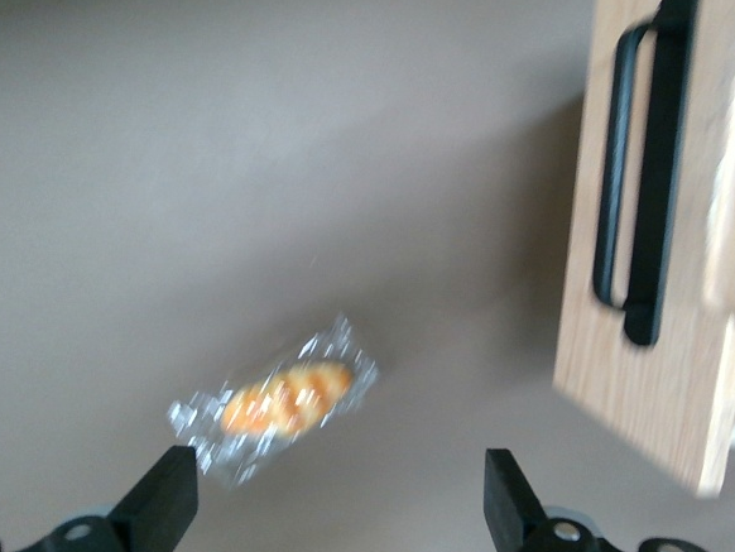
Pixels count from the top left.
Say whether the spot at pixel (217,508) is located less than 30 centimetres from the camera that shot this.
=> No.
Distance from the spot at pixel (13,115) to the spot at pixel (217,508) in cm? No need to be exact. Write numbers in words.
=> Forty-two centimetres.
How far would I have to move to get from the spot at pixel (91,335) to the spot at pixel (637,158) in a straight line in cm? No need to be exact. Write numbers in words.
=> Forty-eight centimetres.
How much more distant from the viewpoint is the spot at pixel (102,106) than the spot at pixel (637,158) in cm? No need to be exact. Write numbers in words.
=> Thirteen centimetres.
At what distance from the camera does the spot at pixel (91,335) appear in cm? No need to be exact. Write numbers in words.
=> Forty-six centimetres.
Compute the depth of the spot at pixel (504,245) in camera coordinates. (Unit: cm) No need to be exact. Write numbers in words.
=> Fifty-three centimetres.
how far is the spot at pixel (504,245) from the spot at pixel (320,513) in real life
(Unit: cm) No need to be exact. Write numbers in words.
=> Thirty-five centimetres.
Checking: how far is the spot at pixel (13,115) from my camera right now in cm? No need to be exact. Write numbers in words.
=> Forty-three centimetres.
